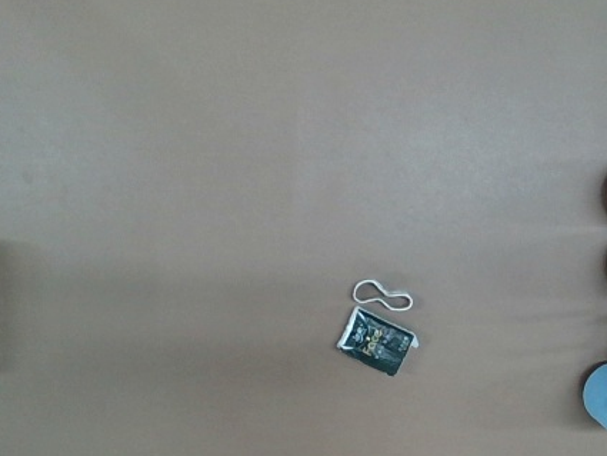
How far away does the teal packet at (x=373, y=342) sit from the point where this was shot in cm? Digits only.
63.1
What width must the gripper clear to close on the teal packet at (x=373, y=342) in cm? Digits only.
7.3
